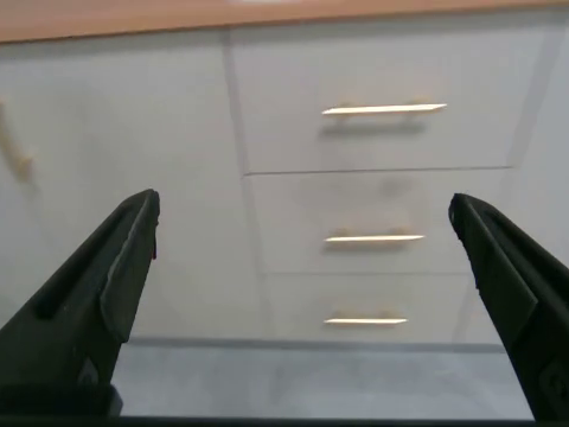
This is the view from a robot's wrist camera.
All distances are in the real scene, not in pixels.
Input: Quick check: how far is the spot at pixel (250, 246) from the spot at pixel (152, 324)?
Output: About 371 mm.
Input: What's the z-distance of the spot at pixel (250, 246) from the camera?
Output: About 743 mm.
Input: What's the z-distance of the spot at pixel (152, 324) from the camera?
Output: About 925 mm.
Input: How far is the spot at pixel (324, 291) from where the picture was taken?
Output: About 819 mm.
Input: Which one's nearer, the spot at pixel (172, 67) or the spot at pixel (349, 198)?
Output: The spot at pixel (172, 67).
